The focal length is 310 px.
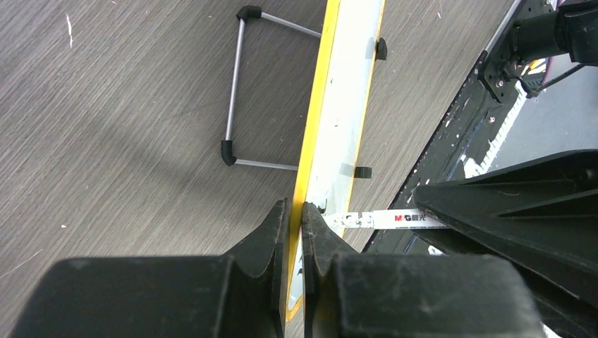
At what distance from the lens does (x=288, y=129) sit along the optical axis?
1.086 ft

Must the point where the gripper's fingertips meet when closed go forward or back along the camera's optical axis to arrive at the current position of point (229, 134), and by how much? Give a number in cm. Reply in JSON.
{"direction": "forward", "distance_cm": 15.3}

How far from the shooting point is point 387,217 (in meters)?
0.157

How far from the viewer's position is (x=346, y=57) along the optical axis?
18.4cm

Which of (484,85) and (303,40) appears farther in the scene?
(484,85)

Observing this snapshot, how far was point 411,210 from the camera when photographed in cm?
15.6

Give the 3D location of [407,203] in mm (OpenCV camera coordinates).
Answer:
(150, 45, 417)

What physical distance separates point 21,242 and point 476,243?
323 millimetres

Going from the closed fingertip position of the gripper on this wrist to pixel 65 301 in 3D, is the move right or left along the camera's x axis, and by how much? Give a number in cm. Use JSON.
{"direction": "left", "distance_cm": 2.1}

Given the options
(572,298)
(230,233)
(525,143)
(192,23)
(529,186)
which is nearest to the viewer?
(572,298)

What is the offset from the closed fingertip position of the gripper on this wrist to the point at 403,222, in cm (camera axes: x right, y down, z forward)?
(5.6, 0.9, 0.5)

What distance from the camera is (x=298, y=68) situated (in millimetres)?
330

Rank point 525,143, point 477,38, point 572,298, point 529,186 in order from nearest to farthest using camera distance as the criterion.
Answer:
point 572,298, point 529,186, point 477,38, point 525,143

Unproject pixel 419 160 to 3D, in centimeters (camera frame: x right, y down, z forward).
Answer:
(16.8, -1.4, 42.0)

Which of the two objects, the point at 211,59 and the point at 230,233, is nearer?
the point at 211,59

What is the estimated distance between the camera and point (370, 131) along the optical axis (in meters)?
0.379

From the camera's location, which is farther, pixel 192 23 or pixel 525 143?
pixel 525 143

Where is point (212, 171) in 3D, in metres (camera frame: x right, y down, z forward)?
(-0.085, 0.000, 0.301)

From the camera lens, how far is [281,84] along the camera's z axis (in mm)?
322

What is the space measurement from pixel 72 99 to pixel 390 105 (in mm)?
334

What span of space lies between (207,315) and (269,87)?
306mm

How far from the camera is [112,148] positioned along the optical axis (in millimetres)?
262

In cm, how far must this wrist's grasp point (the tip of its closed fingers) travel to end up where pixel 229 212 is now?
17.8

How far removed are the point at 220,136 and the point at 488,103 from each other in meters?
0.412

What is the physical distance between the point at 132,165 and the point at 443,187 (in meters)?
0.250

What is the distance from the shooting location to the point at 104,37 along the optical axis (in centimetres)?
25.2
